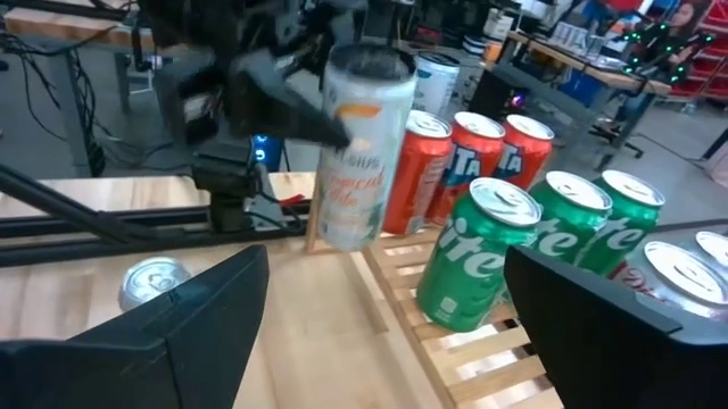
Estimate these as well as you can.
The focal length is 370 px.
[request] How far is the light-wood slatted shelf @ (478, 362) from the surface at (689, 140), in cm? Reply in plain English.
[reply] The straight-line distance between the light-wood slatted shelf @ (478, 362) and the surface at (689, 140) is 565.6cm.
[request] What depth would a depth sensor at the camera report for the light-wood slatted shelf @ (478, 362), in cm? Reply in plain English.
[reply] The distance between the lens and the light-wood slatted shelf @ (478, 362) is 30.5cm.
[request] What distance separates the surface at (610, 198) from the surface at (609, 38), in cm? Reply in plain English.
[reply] The surface at (610, 198) and the surface at (609, 38) are 362.0cm apart.
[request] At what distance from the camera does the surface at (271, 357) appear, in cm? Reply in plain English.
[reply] The distance from the camera to the surface at (271, 357) is 43.7cm.
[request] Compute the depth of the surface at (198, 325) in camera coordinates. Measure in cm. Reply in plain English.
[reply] The estimated depth of the surface at (198, 325) from the camera is 6.8cm.
